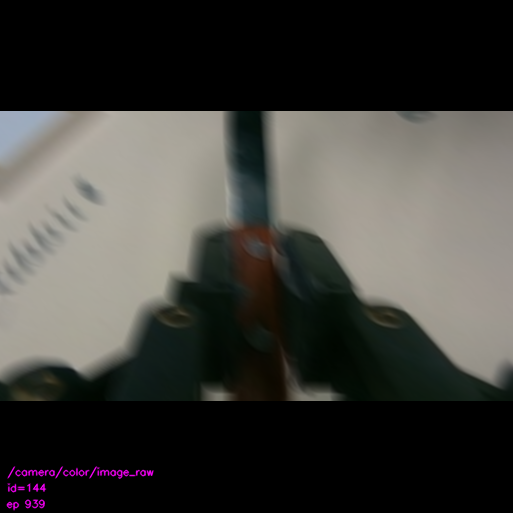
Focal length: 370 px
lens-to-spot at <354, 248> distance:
0.168m
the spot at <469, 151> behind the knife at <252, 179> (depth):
0.086m
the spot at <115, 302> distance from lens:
0.154m
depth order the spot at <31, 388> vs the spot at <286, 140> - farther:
the spot at <286, 140>
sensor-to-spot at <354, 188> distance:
0.190m
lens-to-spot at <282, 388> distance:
0.085m
